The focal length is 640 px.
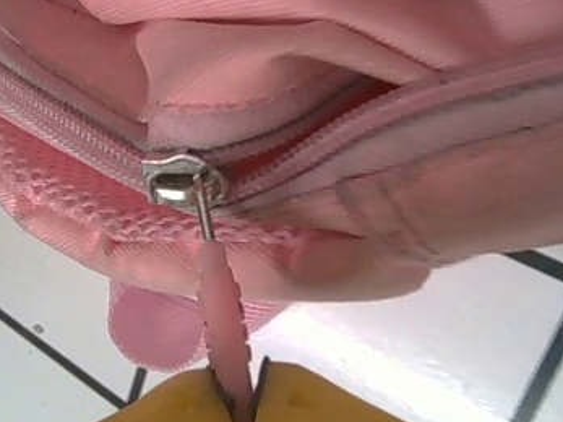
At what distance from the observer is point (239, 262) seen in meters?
0.107

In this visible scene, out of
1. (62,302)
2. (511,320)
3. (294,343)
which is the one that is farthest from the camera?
(62,302)

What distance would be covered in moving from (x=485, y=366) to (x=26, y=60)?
0.399ft

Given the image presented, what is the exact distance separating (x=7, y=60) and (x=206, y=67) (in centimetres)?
4.2

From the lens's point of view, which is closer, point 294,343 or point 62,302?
point 294,343

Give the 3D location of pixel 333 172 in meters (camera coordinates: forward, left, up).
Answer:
(0.097, -0.008, 0.006)

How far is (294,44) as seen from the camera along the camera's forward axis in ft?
0.296

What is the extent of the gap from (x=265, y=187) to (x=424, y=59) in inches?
1.21

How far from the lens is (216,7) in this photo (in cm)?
9.4

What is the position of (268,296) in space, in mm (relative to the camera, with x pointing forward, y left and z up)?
(109, 2, -14)

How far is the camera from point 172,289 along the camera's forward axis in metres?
0.116

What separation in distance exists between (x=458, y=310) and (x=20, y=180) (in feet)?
0.340

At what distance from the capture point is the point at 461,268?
15.6cm

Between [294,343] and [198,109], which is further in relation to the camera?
[294,343]

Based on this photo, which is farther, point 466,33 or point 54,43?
point 54,43

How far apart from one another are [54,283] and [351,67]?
0.520 ft

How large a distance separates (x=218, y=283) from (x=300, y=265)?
0.075 ft

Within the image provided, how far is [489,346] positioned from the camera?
6.12 inches

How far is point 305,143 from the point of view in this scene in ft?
0.318

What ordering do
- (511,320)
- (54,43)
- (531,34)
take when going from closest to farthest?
(531,34)
(54,43)
(511,320)

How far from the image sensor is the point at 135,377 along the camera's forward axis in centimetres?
20.5

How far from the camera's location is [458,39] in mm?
87

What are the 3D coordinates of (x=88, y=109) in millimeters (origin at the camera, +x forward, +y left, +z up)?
(105, 33, 17)
